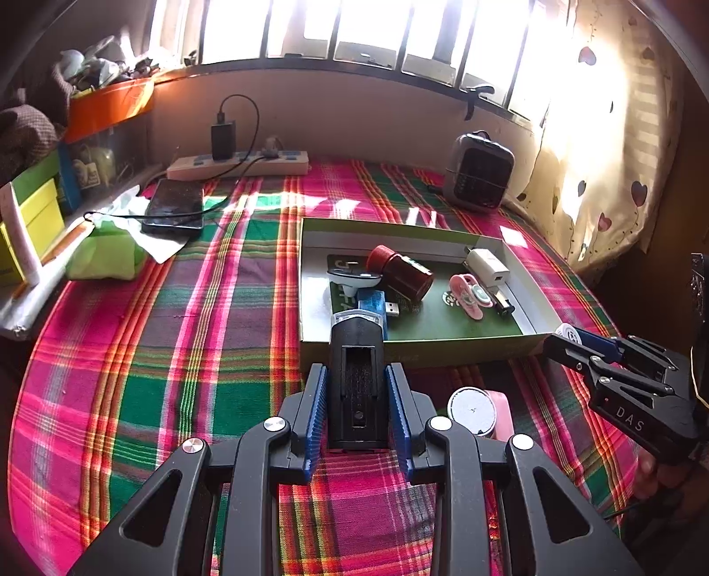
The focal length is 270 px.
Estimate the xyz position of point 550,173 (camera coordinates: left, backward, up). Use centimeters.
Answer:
(-50.0, -50.5, 32.6)

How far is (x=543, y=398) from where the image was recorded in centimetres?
18.9

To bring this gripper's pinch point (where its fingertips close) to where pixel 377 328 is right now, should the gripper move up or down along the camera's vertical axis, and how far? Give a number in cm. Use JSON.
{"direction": "up", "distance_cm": 2.2}

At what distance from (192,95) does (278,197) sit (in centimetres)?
37.0

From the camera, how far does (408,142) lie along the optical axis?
0.523 metres

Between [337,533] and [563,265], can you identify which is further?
[563,265]

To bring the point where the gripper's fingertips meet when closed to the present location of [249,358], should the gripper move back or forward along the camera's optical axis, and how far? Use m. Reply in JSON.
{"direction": "forward", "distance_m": 0.048}

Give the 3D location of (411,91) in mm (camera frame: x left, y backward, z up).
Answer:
(-122, -441, 441)

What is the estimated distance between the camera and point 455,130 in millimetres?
505

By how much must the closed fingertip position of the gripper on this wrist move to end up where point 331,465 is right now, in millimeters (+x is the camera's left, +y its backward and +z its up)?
(13, -8, -61)

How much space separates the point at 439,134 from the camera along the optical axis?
0.512m

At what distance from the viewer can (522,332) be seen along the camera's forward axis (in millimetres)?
240

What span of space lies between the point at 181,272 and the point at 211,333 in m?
0.089

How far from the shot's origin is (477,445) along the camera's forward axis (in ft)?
0.216

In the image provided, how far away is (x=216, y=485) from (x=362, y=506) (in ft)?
0.324

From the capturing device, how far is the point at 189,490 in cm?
4.6

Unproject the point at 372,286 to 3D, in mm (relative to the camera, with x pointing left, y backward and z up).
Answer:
(-15, -223, 12)

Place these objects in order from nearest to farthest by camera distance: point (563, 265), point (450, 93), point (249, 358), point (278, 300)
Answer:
point (249, 358) < point (278, 300) < point (563, 265) < point (450, 93)

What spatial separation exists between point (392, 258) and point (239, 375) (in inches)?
6.14

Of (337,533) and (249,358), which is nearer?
(337,533)

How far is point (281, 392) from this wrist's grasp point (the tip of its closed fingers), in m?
0.064

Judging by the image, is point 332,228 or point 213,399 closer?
point 213,399

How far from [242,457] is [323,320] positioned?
15.4 cm

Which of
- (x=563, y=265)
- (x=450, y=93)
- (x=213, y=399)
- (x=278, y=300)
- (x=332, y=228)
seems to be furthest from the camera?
(x=450, y=93)

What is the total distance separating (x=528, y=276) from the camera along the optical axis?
0.847 ft

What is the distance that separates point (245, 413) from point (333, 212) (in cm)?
26.8

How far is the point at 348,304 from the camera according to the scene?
0.749ft
